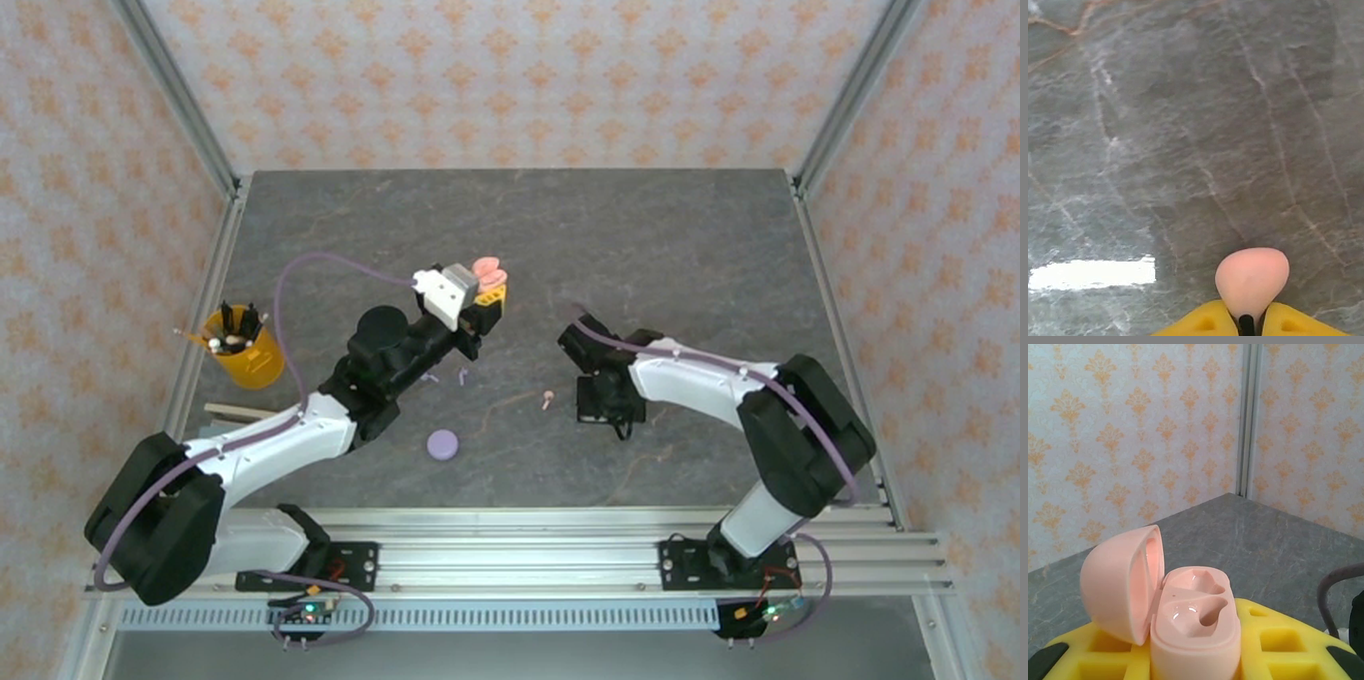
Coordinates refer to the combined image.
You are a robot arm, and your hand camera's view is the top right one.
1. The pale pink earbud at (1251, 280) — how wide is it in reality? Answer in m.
0.014
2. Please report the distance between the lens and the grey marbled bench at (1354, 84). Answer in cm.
8.4
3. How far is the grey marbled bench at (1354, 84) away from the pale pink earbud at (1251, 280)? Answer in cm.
4.8
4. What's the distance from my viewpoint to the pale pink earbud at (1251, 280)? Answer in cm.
9.0
